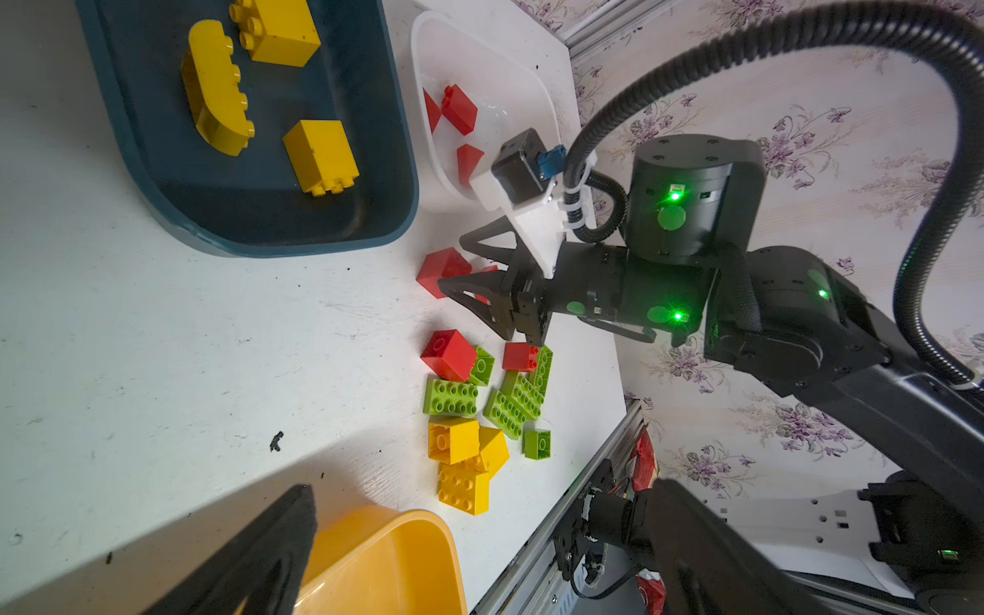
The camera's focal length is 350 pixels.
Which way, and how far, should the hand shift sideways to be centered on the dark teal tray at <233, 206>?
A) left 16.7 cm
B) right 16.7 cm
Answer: A)
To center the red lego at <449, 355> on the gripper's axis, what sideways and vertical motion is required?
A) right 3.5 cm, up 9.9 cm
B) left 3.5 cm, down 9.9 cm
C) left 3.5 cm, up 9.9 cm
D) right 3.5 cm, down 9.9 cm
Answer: B)
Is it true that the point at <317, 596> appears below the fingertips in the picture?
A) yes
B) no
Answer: A)
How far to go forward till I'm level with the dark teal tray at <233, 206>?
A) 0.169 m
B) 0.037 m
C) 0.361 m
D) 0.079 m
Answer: A)
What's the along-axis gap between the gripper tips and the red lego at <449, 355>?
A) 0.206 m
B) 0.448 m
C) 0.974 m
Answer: A)
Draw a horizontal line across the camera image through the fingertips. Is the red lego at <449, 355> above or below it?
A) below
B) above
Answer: B)
